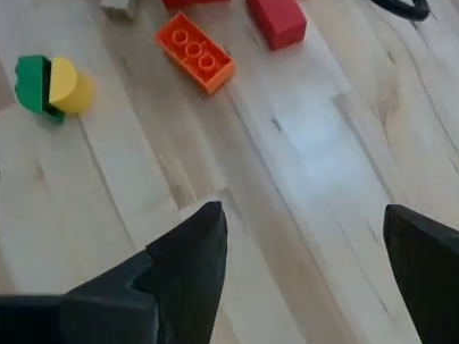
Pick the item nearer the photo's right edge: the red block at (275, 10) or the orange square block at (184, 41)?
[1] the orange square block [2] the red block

[2] the red block

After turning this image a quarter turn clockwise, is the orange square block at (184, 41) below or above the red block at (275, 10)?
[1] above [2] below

[1] above

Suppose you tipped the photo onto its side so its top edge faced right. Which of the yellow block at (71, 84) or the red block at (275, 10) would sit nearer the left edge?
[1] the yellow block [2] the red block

[1] the yellow block

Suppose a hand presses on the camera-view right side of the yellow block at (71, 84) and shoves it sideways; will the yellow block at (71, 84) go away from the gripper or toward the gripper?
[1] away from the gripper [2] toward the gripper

[1] away from the gripper

